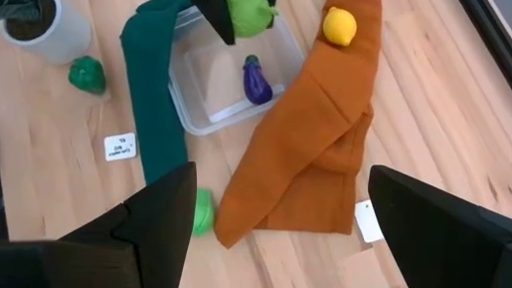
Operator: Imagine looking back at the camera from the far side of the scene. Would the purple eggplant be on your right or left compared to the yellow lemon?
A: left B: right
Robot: B
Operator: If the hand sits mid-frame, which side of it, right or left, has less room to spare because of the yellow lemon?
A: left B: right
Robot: B
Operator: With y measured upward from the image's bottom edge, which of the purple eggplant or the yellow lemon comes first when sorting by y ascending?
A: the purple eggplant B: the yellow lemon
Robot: A
